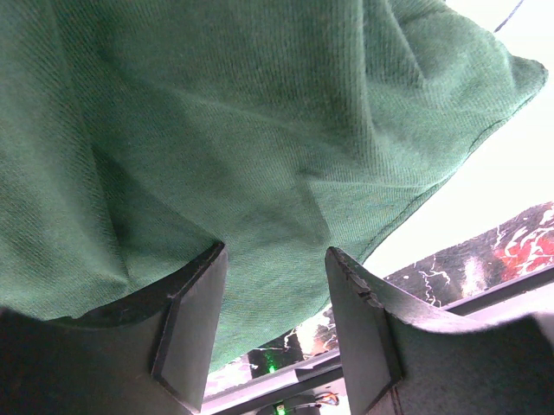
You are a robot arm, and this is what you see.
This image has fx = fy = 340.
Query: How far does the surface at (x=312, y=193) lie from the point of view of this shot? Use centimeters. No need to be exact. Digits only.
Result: 12
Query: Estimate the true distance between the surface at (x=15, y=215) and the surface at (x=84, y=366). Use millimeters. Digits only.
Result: 70
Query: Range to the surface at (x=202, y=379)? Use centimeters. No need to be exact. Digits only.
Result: 11
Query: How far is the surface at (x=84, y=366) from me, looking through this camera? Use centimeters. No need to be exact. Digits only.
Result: 5
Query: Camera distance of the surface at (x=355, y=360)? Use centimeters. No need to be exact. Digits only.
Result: 10
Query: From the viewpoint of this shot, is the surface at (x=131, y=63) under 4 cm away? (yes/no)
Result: no
